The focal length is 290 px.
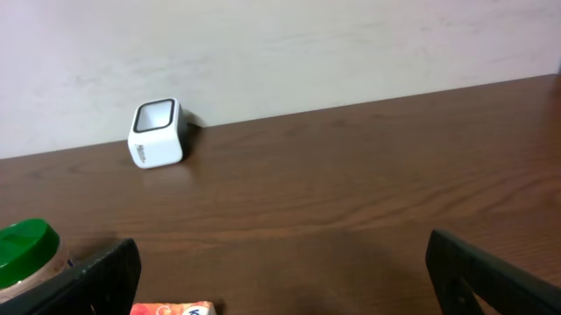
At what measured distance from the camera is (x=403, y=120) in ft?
1.63

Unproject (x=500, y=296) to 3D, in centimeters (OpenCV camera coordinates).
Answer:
(5.1, 3.2, 6.5)

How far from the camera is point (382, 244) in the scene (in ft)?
0.94

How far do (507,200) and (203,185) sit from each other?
383 mm

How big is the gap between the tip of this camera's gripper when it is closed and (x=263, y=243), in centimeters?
23.0

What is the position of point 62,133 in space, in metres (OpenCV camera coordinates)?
(-0.485, -0.052, 0.634)

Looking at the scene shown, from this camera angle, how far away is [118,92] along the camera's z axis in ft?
1.91

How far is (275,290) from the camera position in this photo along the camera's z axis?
0.867 ft

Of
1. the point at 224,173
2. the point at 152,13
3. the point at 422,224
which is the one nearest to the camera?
the point at 422,224

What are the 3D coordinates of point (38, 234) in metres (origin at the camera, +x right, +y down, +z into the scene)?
(-0.219, 0.071, 0.257)

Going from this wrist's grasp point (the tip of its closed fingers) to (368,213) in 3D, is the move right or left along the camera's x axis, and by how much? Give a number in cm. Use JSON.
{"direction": "right", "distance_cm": 10.4}

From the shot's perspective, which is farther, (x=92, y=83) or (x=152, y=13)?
(x=92, y=83)

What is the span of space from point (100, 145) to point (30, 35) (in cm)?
23.9

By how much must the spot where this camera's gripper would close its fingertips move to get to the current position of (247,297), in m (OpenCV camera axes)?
(-0.028, 0.097, 0.168)

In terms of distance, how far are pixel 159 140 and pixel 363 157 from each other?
329mm

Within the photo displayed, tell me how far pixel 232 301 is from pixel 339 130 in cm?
33.8

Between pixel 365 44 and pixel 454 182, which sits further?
pixel 365 44

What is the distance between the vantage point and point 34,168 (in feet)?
1.95

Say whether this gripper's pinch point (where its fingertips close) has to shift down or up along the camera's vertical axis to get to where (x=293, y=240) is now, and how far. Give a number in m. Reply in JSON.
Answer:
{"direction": "down", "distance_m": 0.057}

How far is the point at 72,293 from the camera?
2.54 inches

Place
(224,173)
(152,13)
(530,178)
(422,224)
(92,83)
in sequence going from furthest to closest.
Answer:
(92,83)
(152,13)
(224,173)
(530,178)
(422,224)

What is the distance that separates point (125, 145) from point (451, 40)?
688 millimetres

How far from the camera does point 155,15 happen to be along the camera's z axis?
0.51 metres

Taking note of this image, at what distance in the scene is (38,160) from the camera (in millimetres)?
629

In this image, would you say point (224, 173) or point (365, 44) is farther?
point (365, 44)

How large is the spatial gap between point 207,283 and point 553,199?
367 mm

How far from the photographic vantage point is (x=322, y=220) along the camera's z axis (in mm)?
328
